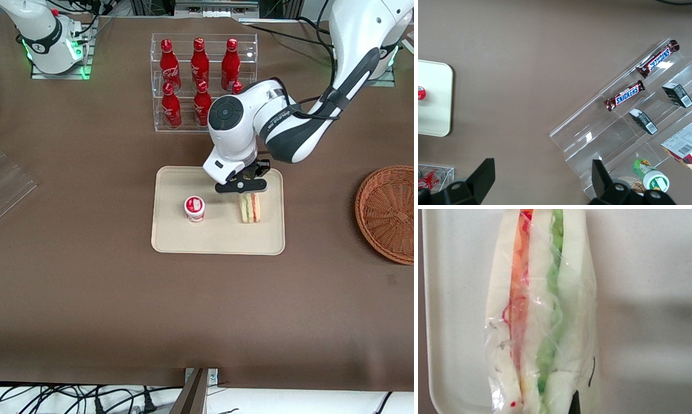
Question: Could you work out the distance between the wrapped sandwich @ 542,326 and the point at 504,263? I need it in inches.
Answer: ~1.6 in

Question: What is the direct line distance between the point at 450,287 and the point at 677,363? I need it in inches.
Answer: Close to 6.9 in.

Question: what's the real distance the point at 434,379 to the point at 571,367
I need it in inches.
Answer: Approximately 6.4 in.

Question: What's the camera depth reading for the wrapped sandwich @ 542,326? I need it in inches.
Answer: Close to 5.5 in.

